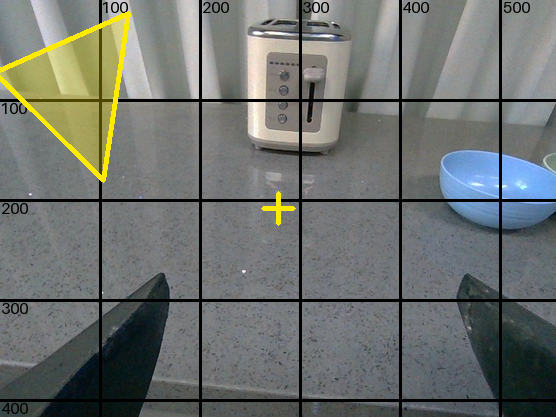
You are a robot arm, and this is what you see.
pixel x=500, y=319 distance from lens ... 8.3 cm
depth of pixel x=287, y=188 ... 47.7 cm
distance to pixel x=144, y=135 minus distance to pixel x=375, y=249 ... 27.9 cm
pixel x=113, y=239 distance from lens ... 36.7 cm
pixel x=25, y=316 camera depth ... 27.6 cm
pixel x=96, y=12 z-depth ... 75.5 cm
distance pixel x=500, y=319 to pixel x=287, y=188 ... 40.0 cm
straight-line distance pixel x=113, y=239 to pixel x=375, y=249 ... 27.8 cm
